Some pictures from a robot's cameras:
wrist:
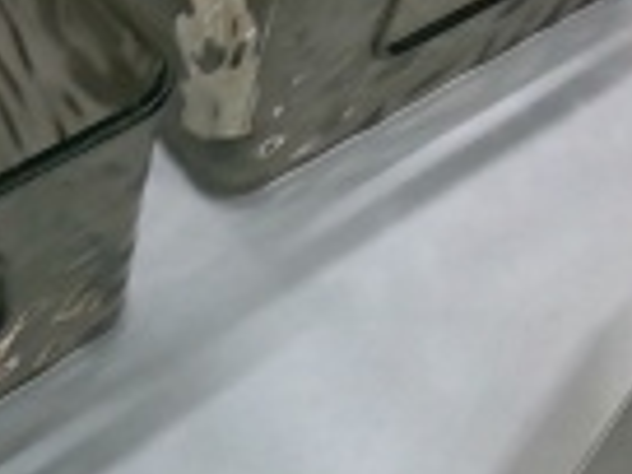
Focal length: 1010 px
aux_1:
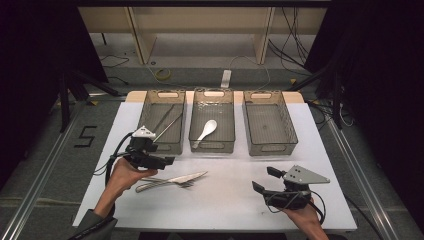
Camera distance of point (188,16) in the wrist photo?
Roughly 200 mm.

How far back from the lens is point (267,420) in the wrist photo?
208 mm, roughly.

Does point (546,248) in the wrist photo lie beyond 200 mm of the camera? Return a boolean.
True

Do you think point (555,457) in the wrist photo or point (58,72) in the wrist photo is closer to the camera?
Point (58,72) in the wrist photo is nearer the lens.

